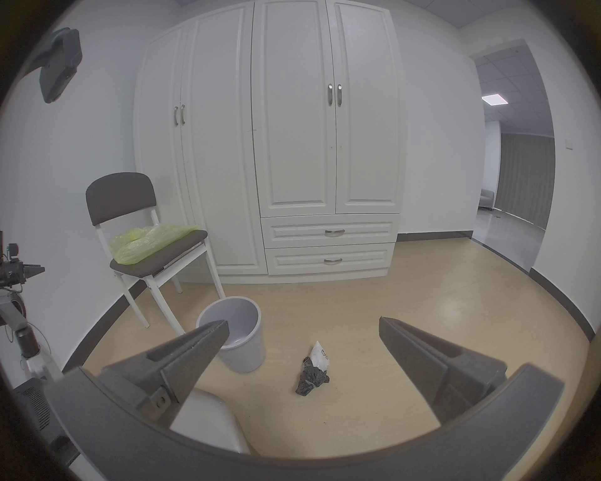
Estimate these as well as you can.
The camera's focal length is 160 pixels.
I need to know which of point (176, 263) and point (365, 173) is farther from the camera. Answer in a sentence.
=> Point (365, 173) is deeper.
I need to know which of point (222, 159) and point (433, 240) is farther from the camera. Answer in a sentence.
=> Point (433, 240) is deeper.
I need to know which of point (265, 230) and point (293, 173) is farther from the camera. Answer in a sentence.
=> Point (265, 230) is deeper.
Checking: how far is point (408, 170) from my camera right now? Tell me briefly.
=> 124.7 cm, roughly.
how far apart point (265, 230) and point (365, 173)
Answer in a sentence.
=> I'd say 61.0 cm.
